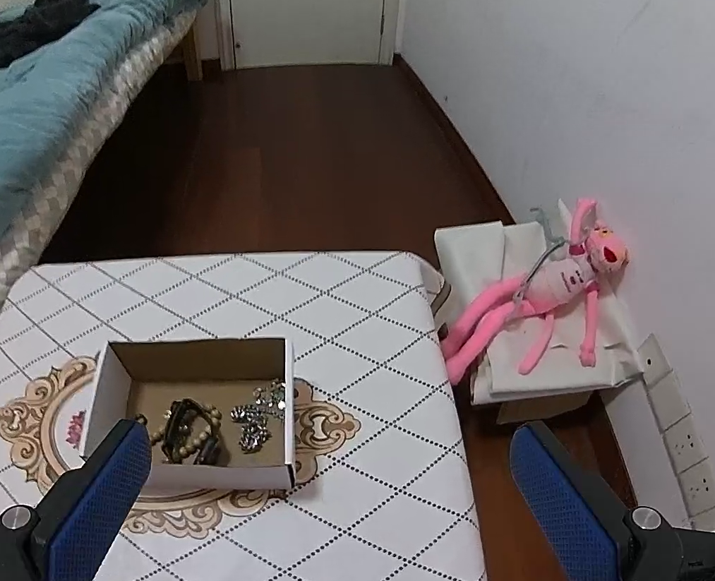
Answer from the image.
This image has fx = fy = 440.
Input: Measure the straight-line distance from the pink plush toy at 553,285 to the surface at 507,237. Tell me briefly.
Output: ~17.6 cm
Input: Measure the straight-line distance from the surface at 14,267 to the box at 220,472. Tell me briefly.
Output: ~50.3 cm
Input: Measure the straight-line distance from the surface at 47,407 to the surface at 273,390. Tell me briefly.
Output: ~25.6 cm
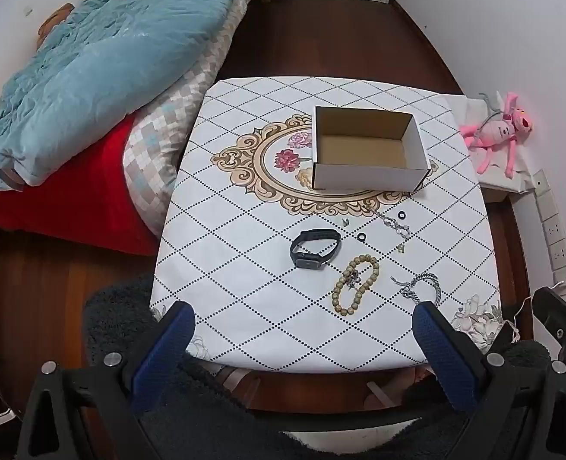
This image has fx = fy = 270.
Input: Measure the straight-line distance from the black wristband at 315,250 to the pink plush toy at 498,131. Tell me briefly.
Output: ~85.0 cm
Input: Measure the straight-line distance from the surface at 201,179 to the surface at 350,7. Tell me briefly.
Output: ~209.9 cm
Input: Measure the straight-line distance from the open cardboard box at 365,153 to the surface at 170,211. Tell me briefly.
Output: ~35.0 cm
